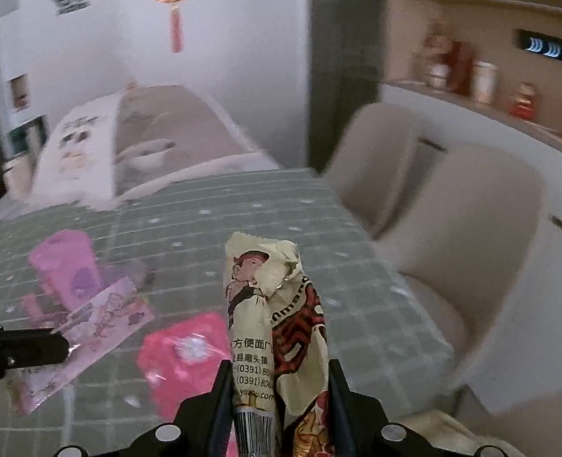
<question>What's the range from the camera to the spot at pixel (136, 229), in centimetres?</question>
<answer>I'd estimate 58.4 cm.</answer>
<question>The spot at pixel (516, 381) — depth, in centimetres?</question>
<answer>81.4 cm or so.</answer>
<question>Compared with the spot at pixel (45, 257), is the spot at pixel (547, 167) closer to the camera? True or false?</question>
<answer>false</answer>
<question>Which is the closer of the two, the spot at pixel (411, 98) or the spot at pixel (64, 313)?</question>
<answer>Looks like the spot at pixel (64, 313).</answer>
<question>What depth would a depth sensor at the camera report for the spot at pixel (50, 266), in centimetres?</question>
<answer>About 34.8 cm.</answer>
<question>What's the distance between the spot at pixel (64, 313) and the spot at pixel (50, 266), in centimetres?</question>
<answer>Close to 8.8 cm.</answer>
